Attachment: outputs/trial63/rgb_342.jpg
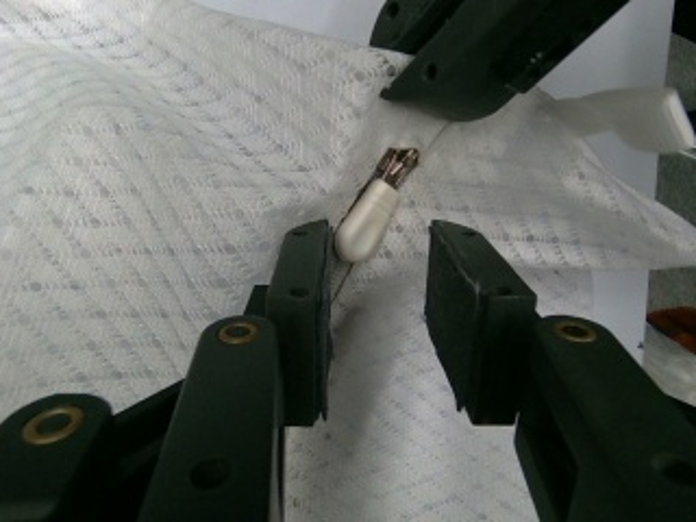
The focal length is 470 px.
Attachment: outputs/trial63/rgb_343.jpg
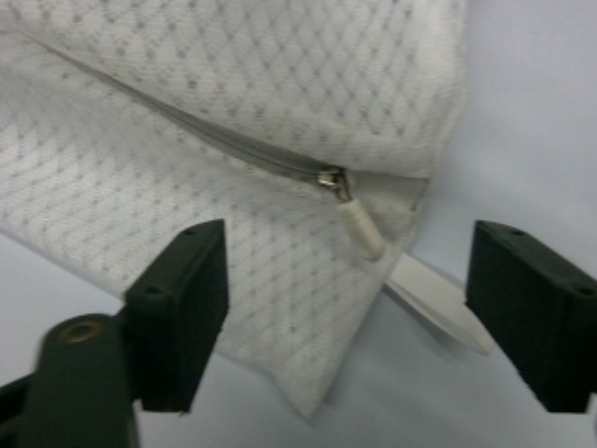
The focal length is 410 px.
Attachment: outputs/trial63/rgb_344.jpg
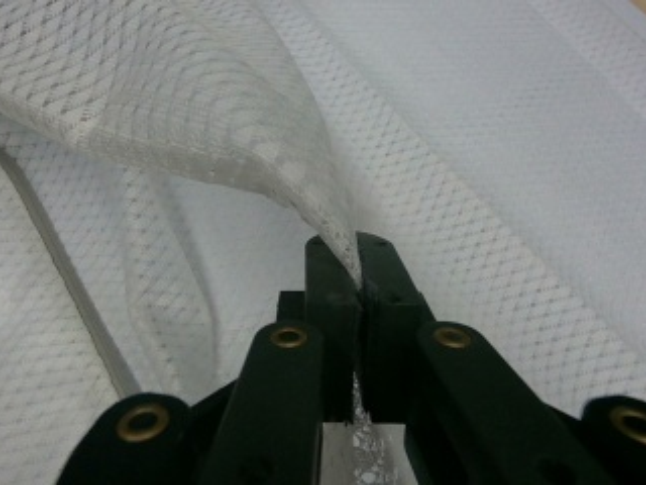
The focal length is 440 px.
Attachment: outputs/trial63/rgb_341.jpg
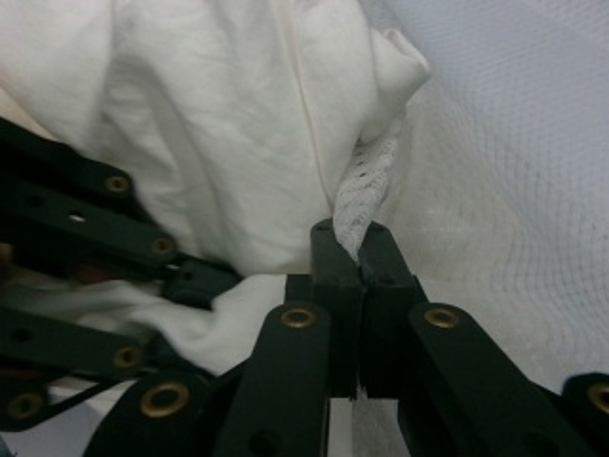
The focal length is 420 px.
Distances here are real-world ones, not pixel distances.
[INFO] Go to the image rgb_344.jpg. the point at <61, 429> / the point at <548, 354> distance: 21.3 centimetres
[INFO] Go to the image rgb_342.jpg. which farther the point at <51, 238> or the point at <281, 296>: the point at <51, 238>
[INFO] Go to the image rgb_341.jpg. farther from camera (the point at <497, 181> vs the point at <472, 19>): the point at <472, 19>
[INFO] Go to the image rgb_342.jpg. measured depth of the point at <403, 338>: 12.6 centimetres
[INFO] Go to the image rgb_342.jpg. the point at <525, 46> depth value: 8.5 centimetres
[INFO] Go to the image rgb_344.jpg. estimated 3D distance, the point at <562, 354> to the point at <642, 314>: 5.1 centimetres
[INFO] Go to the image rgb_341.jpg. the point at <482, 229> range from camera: 23.3 centimetres
